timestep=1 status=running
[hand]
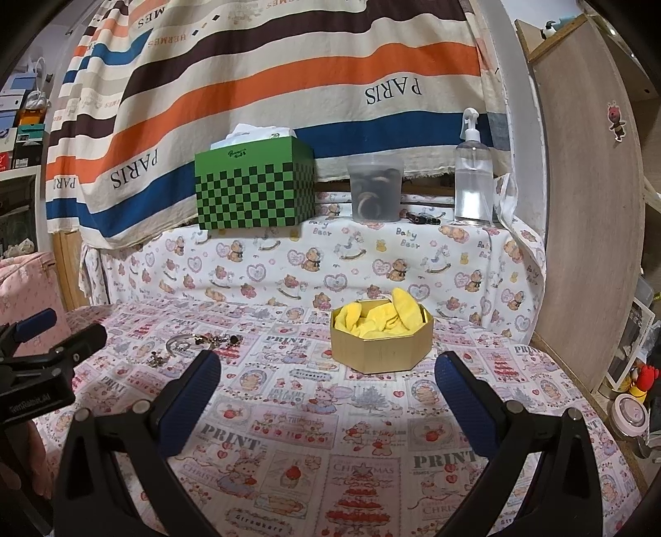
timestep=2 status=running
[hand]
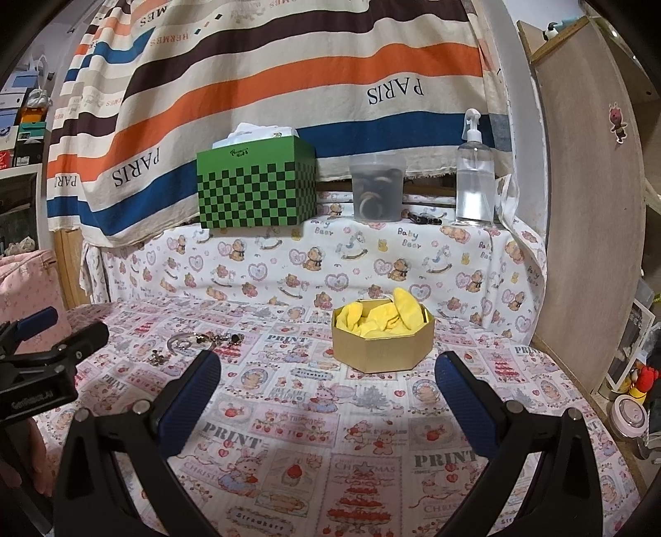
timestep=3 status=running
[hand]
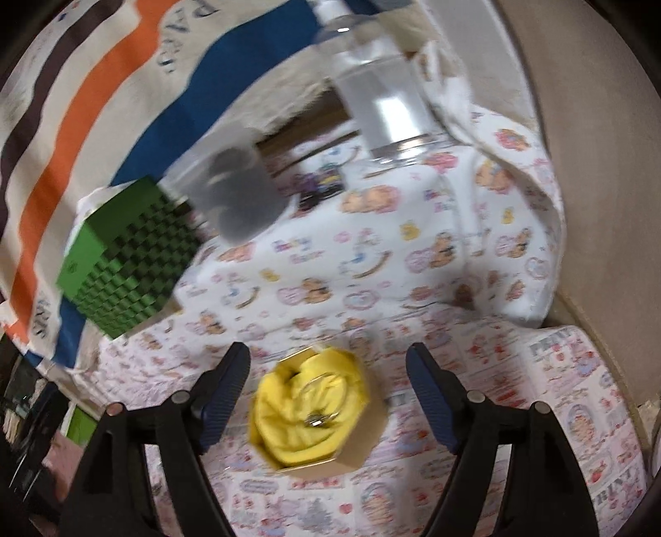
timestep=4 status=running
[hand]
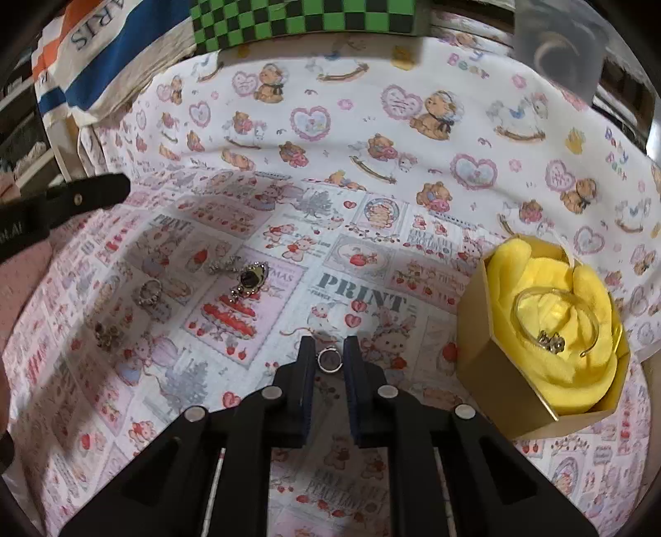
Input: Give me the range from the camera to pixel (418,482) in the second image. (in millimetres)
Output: 129 millimetres
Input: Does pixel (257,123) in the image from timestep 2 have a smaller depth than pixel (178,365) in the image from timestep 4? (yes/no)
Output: No
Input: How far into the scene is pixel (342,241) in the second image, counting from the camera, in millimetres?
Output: 378 millimetres
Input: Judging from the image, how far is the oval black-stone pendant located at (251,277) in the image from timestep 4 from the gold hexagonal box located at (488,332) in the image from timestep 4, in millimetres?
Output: 138 millimetres
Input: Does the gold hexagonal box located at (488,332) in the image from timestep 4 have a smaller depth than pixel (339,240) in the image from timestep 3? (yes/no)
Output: Yes
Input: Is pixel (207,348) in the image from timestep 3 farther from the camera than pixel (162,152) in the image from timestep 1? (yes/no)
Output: No
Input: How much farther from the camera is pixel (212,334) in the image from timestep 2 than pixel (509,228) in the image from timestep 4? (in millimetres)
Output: 156 millimetres
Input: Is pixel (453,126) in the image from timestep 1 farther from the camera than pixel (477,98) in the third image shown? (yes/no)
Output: Yes
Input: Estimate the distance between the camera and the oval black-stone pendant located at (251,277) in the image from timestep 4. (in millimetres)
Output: 158 millimetres
